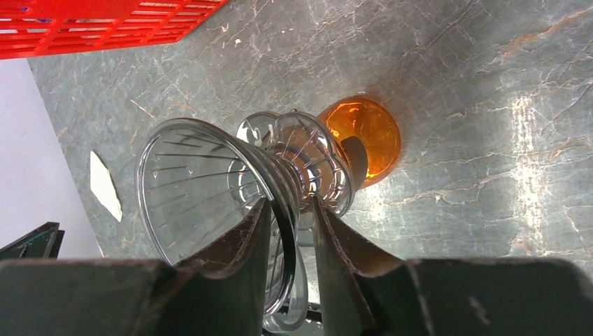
is the gripper right of the orange-brown tumbler @ (371, 133)
(yes/no)
No
Are my fingertips within 40 millimetres of the dripper @ (196, 190)? (yes/no)
No
From the tips of the fingers, how far forward along the approach axis is the orange-brown tumbler @ (371, 133)? Give it in millimeters.
Roughly 121 millimetres
